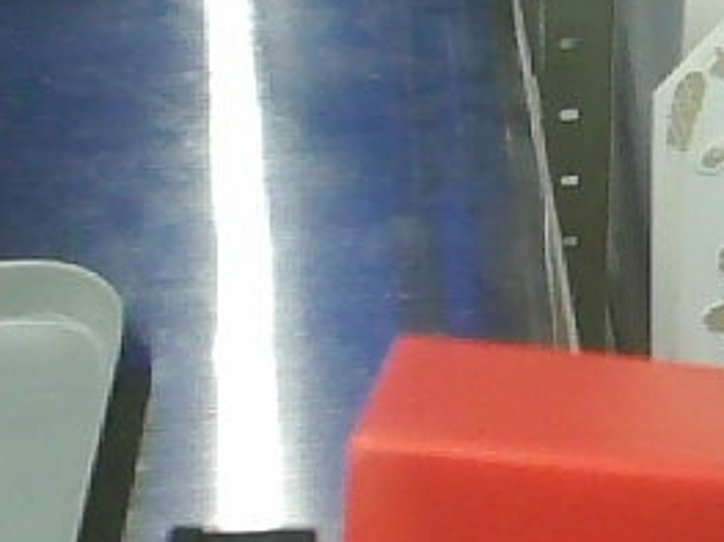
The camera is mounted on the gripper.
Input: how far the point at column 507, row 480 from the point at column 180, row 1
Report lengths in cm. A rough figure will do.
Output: 49 cm
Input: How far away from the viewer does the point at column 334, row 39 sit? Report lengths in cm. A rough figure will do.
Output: 53 cm
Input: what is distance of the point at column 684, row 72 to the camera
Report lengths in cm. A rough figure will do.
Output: 83 cm
